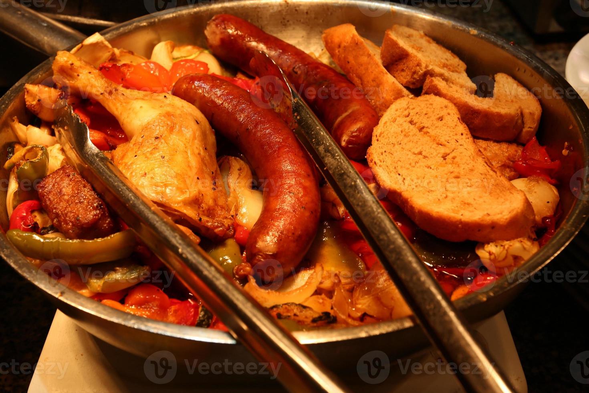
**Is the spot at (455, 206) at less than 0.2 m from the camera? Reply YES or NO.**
NO.

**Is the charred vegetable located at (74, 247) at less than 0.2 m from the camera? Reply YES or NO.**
NO.

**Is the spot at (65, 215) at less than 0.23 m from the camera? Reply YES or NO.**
NO.

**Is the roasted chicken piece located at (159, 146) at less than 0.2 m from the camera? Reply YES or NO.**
NO.

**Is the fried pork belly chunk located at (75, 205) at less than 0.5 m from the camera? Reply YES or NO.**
YES.

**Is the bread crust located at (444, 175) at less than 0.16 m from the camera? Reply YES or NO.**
NO.

